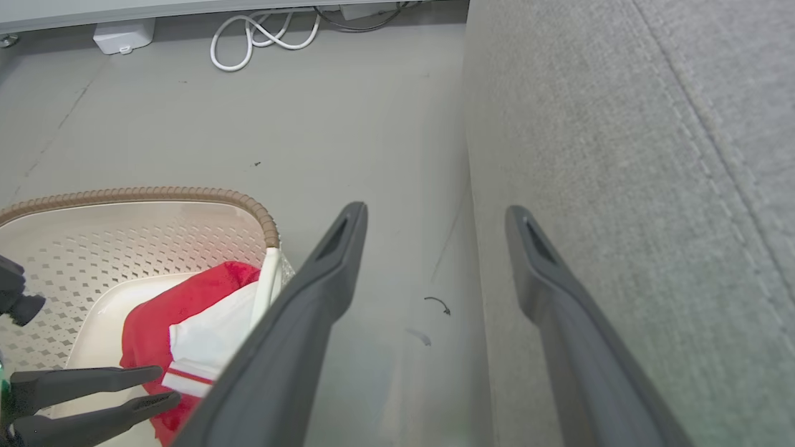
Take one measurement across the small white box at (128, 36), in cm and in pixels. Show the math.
Real span ≈ 9.9 cm
Endpoints: (94, 40), (152, 34)
Span in the image = √((152 - 94)² + (40 - 34)²) = 58 px
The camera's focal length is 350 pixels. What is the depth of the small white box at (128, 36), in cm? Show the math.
Distance from the camera = focal length × real span / span in the image = 350 × 9.9 / 58 = 59.7 cm
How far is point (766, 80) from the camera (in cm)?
9.7
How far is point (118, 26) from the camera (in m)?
0.621
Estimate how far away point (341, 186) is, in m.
0.484
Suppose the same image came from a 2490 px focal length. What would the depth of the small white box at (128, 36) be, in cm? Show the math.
Distance from the camera = focal length × real span / span in the image = 2490 × 9.9 / 58 = 425.0 cm
